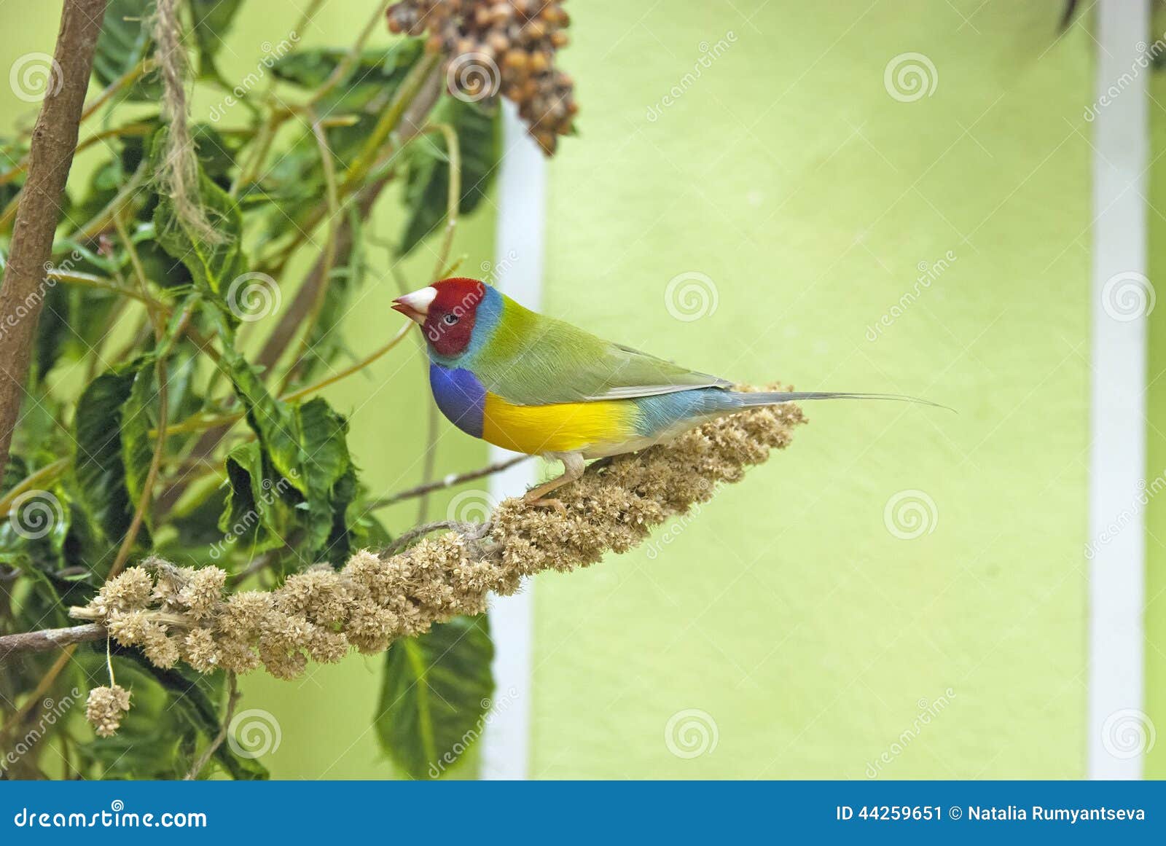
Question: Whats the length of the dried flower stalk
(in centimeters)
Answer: ~17.6 cm

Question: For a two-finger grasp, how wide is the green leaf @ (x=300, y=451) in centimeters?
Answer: ~2.4 cm

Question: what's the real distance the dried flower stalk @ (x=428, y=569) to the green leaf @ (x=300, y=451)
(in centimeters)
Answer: ~6.8 cm

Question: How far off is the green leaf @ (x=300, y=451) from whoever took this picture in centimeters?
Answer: ~38.0 cm

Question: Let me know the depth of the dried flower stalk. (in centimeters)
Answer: ~33.5 cm

